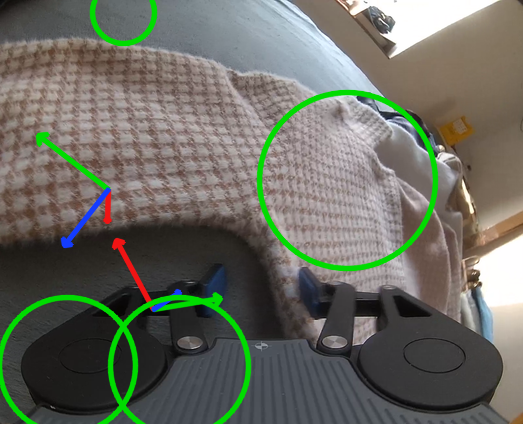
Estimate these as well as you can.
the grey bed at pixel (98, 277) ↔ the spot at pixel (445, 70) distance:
202.9 cm.
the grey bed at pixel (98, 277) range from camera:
10.4 cm.
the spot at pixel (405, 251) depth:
33.6 cm.
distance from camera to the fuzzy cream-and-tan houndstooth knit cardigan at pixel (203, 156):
15.7 cm.
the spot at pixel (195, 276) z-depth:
14.1 cm.
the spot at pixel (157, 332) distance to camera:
11.2 cm.
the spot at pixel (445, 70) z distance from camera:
114.1 cm.
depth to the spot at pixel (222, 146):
17.1 cm.
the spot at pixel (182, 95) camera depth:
16.6 cm.
